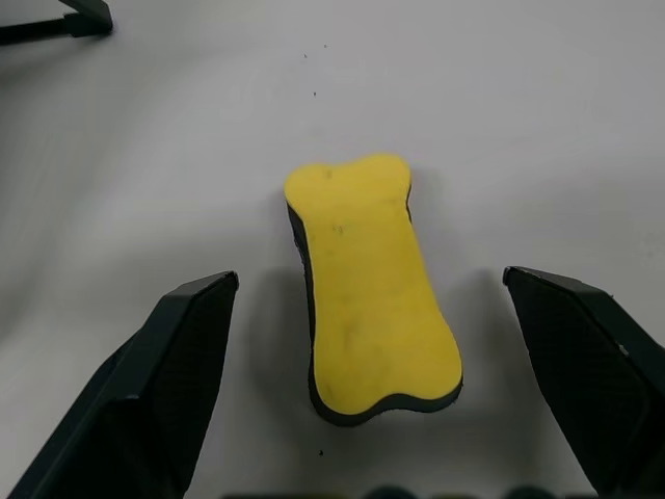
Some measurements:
What gripper opening do I need for the eraser @ 370,287 (inches)?
Approximately 1.2 in.
